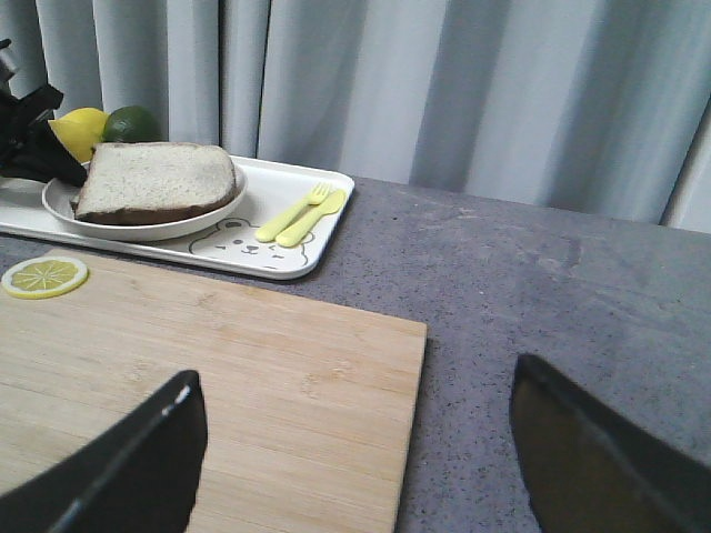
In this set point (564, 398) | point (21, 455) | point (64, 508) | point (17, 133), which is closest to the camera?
point (64, 508)

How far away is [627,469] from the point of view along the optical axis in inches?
2.88

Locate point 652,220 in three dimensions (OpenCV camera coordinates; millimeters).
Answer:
(389, -43, 713)

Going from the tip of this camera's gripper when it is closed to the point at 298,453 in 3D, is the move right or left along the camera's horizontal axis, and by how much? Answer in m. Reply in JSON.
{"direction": "left", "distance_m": 0.033}

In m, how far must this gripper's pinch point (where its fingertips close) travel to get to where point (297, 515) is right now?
0.19

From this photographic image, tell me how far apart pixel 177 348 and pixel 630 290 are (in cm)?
42.8

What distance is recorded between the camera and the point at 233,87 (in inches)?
28.93

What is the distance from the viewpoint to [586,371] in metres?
0.42

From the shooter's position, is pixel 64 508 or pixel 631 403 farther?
pixel 631 403

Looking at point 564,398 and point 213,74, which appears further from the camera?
point 213,74

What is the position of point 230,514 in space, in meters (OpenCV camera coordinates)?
(-0.060, 0.128, 0.270)

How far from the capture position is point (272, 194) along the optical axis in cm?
65.5

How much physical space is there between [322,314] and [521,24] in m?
0.46

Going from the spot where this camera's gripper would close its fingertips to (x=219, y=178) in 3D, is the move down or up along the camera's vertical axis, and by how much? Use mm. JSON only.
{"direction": "up", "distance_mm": 108}

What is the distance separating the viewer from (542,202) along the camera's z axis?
736 mm

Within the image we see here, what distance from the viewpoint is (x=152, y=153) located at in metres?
0.55

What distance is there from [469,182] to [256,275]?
16.05 inches

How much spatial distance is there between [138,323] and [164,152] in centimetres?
22.6

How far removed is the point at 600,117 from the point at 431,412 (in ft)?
1.65

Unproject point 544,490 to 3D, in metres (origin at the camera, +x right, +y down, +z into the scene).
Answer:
(0.035, 0.043, 0.100)

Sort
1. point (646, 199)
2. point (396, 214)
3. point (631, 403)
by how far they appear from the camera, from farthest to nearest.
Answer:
point (646, 199), point (396, 214), point (631, 403)

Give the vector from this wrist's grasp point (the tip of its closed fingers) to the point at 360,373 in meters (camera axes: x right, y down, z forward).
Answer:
(0.003, 0.049, 0.252)

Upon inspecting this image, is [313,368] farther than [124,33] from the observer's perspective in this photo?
No

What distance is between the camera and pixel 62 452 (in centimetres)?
29.2

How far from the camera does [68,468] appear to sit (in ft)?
0.26

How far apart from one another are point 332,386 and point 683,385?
27.2cm

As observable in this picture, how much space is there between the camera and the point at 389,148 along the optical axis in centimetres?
75.8
